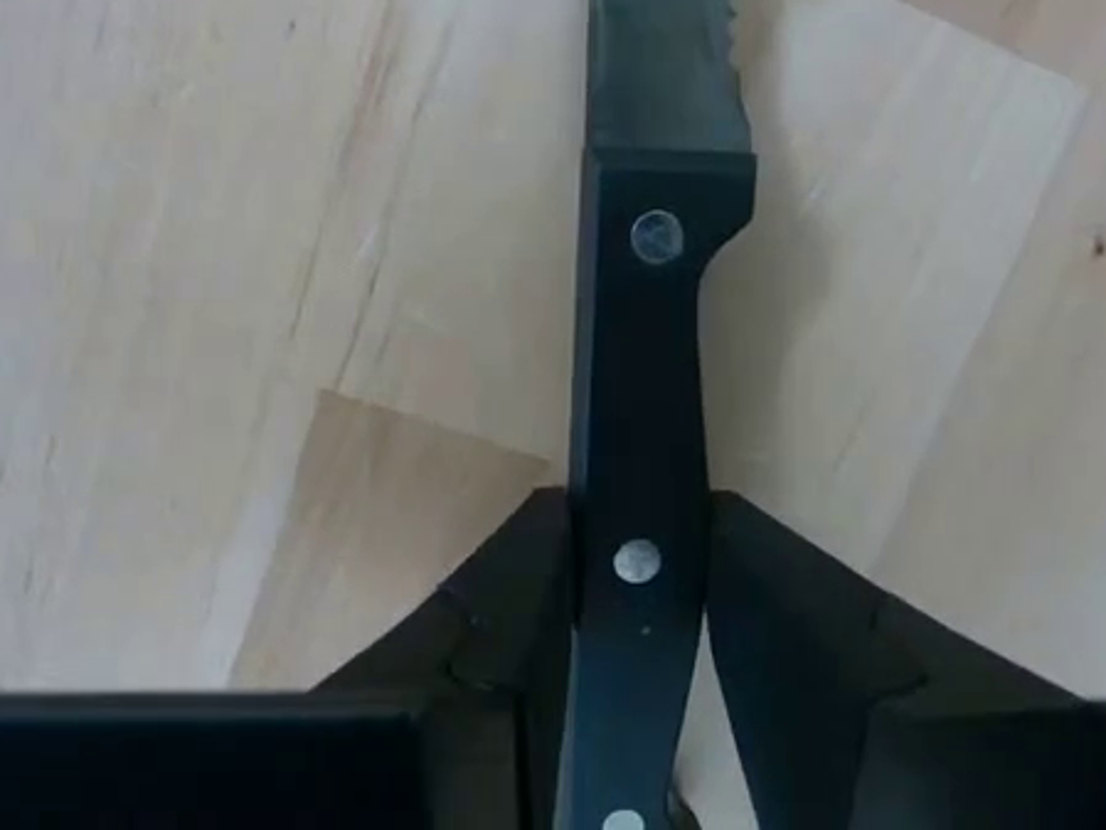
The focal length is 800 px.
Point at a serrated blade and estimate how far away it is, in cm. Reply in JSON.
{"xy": [663, 104], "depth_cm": 8.4}
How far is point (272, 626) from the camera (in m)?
0.102
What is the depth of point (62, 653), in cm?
10.0
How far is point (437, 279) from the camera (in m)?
0.092
